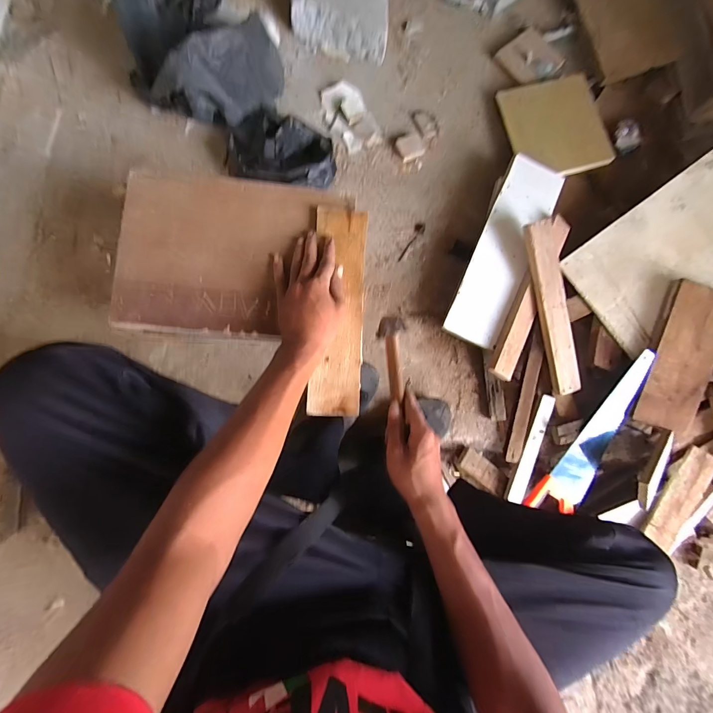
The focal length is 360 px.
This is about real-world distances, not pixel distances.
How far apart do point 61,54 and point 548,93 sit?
101.7 cm

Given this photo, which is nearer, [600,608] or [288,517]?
[288,517]

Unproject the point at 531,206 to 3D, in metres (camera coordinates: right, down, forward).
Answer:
(0.356, -0.306, 0.734)

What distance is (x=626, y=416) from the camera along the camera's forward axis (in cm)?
71.6

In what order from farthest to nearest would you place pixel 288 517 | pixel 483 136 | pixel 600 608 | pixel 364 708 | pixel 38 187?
pixel 483 136 → pixel 38 187 → pixel 600 608 → pixel 288 517 → pixel 364 708

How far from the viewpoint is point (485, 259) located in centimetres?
70.5

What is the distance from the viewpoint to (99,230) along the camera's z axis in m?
0.695

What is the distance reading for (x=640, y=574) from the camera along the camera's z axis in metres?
0.460

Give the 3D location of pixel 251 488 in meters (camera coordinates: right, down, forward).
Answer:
(-0.098, 0.123, 0.335)

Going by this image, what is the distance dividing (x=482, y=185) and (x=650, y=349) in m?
0.468

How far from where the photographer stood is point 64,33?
72.3cm

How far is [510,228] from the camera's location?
27.23 inches

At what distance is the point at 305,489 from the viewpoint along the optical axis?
24.07 inches

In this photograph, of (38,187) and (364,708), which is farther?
(38,187)

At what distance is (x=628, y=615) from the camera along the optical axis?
17.49 inches

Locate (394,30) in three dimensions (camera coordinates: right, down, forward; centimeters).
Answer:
(8.5, -73.5, 81.1)

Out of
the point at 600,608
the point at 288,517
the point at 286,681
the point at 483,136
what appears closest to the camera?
the point at 286,681

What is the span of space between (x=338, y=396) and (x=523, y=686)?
348 mm

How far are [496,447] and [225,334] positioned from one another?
0.574 metres

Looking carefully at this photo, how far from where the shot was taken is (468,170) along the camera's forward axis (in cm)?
78.2

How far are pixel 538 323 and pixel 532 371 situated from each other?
0.095m

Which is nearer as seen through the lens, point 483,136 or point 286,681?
point 286,681

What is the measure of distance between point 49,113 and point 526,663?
1.155 metres
